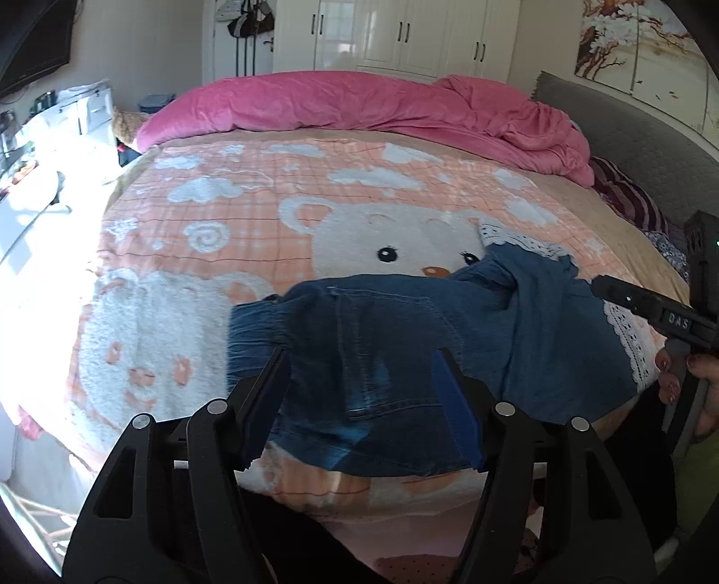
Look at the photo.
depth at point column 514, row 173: 65 cm
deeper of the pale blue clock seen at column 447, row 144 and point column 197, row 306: No pale blue clock in view
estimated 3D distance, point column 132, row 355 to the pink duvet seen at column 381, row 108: 89 cm
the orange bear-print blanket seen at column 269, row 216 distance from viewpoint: 36 cm
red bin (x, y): Not in this picture
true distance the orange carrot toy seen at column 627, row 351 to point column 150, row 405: Not visible
